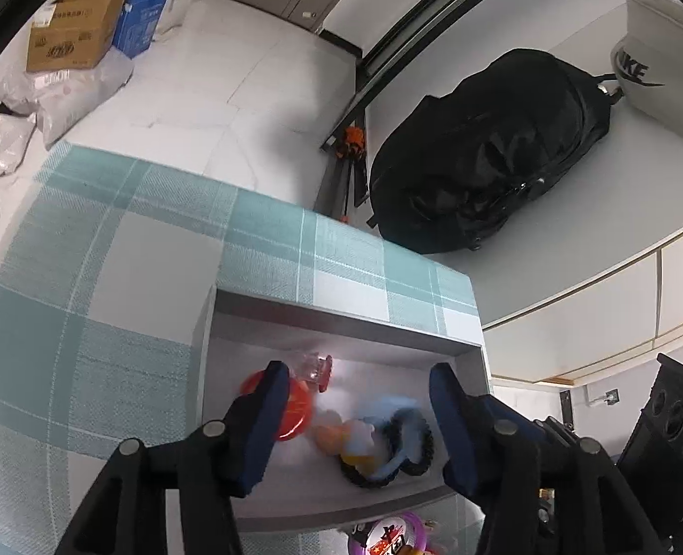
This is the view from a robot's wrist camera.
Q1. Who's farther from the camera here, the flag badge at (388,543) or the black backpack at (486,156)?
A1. black backpack

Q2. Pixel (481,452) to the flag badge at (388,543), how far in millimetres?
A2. 154

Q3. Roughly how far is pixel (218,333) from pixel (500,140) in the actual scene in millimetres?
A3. 396

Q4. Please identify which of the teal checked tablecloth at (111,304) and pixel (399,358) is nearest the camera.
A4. teal checked tablecloth at (111,304)

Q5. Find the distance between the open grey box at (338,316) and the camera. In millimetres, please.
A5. 144

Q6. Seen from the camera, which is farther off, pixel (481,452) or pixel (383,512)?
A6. pixel (383,512)

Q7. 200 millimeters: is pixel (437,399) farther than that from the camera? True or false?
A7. false

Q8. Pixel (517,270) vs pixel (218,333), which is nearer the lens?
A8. pixel (218,333)

